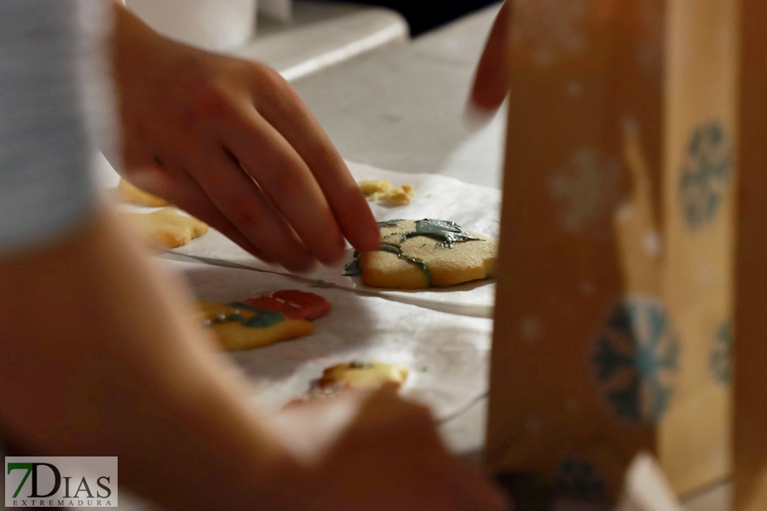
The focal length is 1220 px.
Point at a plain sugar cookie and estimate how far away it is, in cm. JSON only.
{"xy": [424, 255], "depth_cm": 58.6}
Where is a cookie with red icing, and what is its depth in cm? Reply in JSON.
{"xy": [249, 325], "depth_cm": 52.8}
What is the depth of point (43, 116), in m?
0.341
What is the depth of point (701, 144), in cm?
40.8
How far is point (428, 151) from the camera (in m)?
0.783
